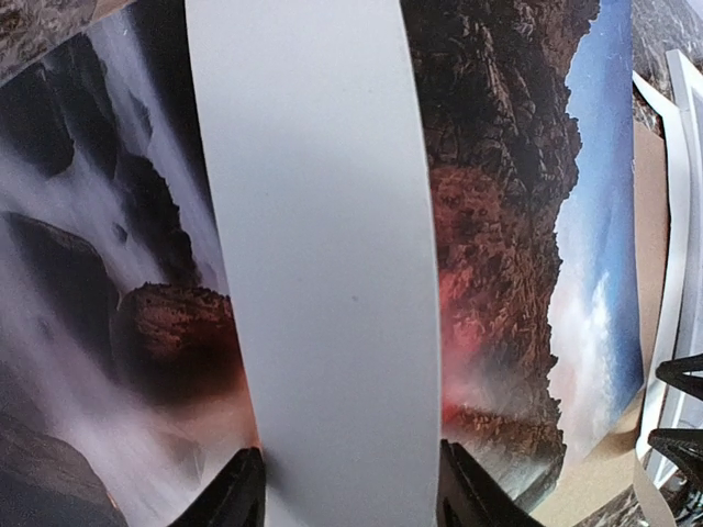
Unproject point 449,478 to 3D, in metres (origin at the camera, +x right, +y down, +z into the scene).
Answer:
(0.024, 0.048, 0.072)

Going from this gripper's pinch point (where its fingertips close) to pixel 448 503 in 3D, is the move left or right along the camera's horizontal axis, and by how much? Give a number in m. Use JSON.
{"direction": "right", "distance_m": 0.022}

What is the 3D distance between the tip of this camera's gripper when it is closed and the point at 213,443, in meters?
0.052

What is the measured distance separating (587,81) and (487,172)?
10.9 centimetres

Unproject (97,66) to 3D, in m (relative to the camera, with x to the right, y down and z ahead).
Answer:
(-0.080, -0.065, 0.093)

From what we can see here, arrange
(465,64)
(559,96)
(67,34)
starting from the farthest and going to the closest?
(559,96), (465,64), (67,34)

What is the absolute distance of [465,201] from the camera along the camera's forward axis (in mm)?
141

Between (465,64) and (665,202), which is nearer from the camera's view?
(465,64)

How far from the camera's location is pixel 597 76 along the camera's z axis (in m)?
0.172

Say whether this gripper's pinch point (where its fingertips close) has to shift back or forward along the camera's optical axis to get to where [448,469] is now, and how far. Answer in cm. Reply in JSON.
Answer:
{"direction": "back", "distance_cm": 1.7}

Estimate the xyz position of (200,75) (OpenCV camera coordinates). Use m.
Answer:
(-0.045, -0.060, 0.103)

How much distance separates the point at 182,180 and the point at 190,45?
0.046 metres

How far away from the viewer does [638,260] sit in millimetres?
195

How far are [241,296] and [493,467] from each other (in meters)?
0.149

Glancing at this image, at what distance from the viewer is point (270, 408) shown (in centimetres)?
11.5

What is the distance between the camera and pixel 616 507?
0.237 metres

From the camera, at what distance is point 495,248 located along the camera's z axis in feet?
0.484

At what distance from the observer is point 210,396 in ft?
0.373

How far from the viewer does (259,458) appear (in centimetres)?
8.5

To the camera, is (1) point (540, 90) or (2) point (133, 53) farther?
(1) point (540, 90)

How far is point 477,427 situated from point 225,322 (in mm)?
119

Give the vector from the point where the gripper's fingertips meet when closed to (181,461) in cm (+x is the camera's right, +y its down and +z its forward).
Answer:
(-5.9, 1.5, 1.9)

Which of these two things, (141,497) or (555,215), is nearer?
(141,497)

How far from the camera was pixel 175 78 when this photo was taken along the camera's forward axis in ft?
0.336

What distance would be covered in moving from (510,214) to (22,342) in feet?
0.630

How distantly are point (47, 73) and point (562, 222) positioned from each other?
8.79 inches

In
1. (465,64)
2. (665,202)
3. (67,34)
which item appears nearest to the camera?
(67,34)
